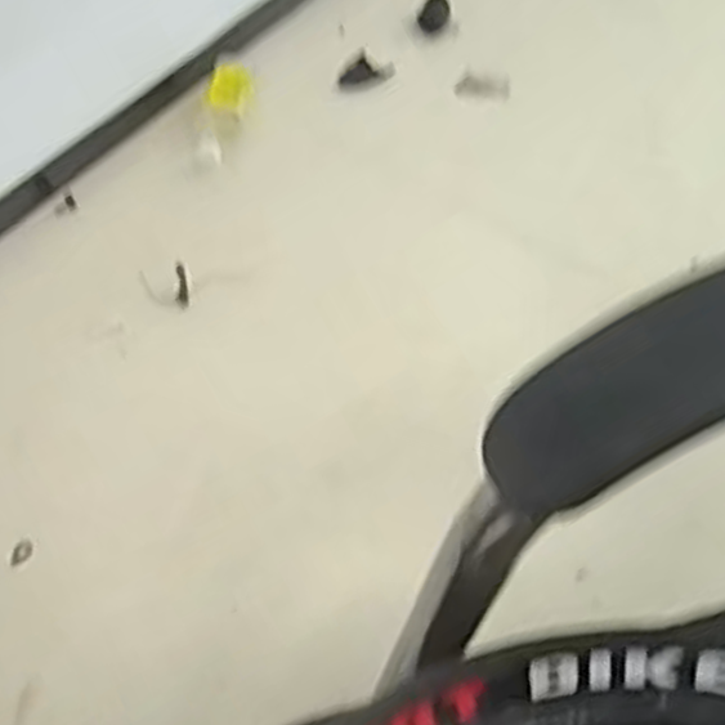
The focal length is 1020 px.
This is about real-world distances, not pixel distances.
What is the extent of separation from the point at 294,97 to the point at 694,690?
3.713ft

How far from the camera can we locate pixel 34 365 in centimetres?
108.7

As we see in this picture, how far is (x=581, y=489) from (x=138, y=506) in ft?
2.436

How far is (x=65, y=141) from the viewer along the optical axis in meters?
1.217

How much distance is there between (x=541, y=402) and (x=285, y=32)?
4.010ft

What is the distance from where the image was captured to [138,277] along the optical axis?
3.770ft

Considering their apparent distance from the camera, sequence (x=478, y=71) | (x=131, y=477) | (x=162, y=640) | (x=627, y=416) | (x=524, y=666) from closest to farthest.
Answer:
1. (x=627, y=416)
2. (x=524, y=666)
3. (x=162, y=640)
4. (x=131, y=477)
5. (x=478, y=71)

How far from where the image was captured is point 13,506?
99.4 cm

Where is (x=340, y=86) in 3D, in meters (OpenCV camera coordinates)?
(-0.030, -0.372, 1.376)

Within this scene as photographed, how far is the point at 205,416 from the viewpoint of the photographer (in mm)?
1055

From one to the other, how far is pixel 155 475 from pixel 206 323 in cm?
20.0

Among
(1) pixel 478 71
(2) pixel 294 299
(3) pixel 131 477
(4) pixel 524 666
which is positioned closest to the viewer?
(4) pixel 524 666

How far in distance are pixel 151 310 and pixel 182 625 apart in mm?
372

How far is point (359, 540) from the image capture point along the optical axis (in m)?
0.937

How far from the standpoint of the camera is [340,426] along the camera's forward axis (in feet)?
3.384

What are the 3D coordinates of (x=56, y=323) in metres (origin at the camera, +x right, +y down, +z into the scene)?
(-0.336, -0.042, 1.111)

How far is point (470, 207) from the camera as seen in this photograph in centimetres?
123.3

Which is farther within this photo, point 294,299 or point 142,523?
point 294,299

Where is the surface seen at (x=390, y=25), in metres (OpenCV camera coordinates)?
(0.040, -0.473, 1.431)

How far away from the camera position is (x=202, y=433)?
40.96 inches

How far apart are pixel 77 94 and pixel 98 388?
1.180 ft

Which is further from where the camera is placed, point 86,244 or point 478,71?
point 478,71
